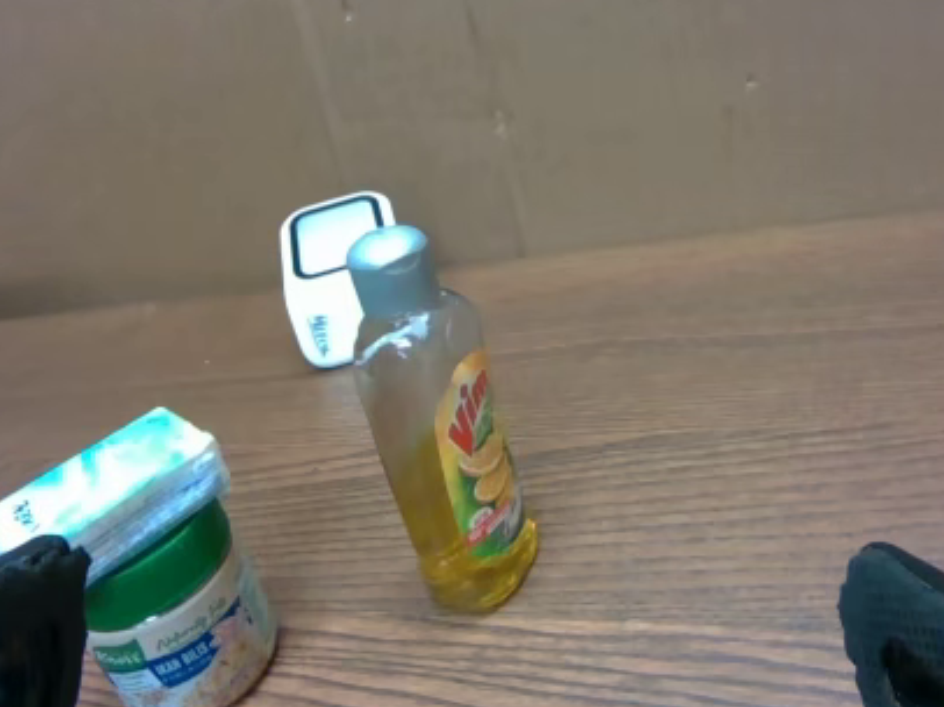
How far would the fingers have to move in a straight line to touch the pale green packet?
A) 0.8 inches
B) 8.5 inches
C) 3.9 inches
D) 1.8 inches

B

